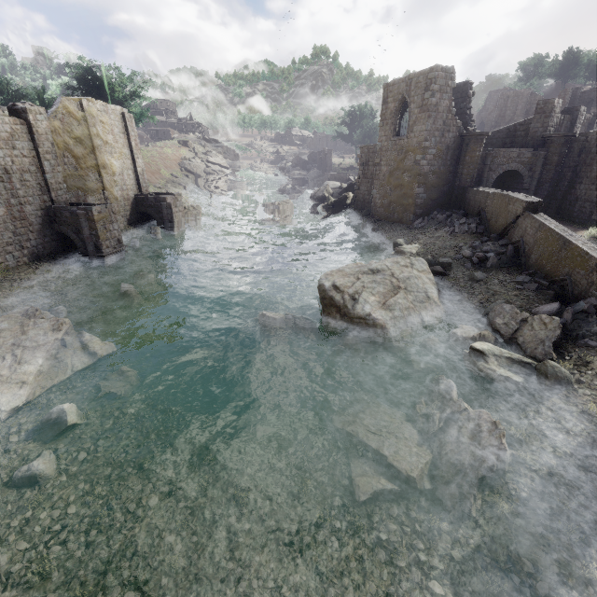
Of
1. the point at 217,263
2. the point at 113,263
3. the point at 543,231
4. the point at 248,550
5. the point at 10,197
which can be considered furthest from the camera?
the point at 217,263

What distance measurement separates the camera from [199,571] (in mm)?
6656

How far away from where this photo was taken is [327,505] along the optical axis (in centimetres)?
775

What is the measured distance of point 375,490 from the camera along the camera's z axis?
812cm

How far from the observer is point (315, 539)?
7.22 meters

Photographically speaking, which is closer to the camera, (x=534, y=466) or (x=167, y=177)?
(x=534, y=466)

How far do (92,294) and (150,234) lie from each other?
11303 millimetres

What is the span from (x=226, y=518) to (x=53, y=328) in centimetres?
1036

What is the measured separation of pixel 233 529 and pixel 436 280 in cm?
1533

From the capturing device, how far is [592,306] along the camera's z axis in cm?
1172

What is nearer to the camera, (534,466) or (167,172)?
(534,466)

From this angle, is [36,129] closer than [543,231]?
No

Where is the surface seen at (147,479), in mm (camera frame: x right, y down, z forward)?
(-4219, 5081, 8359)

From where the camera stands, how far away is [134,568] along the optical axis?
6.62 metres

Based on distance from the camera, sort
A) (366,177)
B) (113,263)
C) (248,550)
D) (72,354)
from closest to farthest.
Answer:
(248,550) < (72,354) < (113,263) < (366,177)

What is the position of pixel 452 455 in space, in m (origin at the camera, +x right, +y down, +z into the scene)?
(4.32, 4.40, 8.35)

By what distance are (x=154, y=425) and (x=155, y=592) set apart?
4.51 metres

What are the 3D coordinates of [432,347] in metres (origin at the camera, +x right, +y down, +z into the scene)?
(5.86, 2.14, 13.06)

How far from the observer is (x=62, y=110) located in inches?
784

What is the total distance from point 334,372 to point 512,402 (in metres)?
6.20

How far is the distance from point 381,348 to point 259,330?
5.88 metres

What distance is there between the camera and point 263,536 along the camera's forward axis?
7273 mm

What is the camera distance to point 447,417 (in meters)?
9.43
